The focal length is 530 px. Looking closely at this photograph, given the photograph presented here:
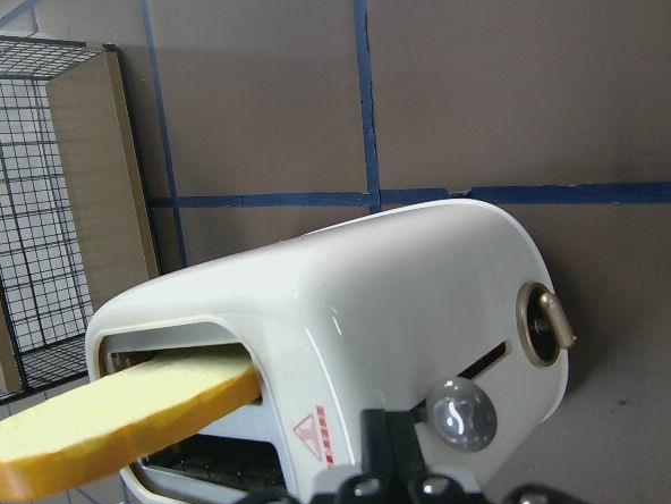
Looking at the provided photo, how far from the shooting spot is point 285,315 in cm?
18.4

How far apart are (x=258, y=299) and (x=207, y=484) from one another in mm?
120

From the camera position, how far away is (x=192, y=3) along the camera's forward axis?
1.417 ft

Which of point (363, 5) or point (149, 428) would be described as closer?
point (149, 428)

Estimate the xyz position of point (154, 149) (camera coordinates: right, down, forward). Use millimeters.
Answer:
(-174, -99, 513)

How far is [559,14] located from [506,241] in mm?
112

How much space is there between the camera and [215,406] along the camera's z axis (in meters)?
0.200

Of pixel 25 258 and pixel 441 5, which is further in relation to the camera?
pixel 25 258

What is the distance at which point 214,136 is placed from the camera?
448 mm

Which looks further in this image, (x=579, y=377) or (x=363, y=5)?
(x=363, y=5)

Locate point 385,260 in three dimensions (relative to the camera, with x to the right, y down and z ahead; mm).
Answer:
(19, 3, 200)

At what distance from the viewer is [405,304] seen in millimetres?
192

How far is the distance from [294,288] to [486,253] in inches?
3.94

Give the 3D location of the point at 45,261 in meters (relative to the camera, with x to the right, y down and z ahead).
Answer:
(-0.373, 0.012, 0.686)

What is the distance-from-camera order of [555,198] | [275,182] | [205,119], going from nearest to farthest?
[555,198] → [275,182] → [205,119]

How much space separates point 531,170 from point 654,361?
0.113 m

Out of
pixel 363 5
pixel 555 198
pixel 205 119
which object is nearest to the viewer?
pixel 555 198

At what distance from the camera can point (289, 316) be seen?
183mm

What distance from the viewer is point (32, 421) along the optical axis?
21.7 centimetres

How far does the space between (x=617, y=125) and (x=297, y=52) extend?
0.215m

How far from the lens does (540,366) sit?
23.8cm

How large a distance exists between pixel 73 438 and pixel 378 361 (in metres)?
0.107

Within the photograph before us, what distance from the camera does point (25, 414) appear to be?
0.757 ft
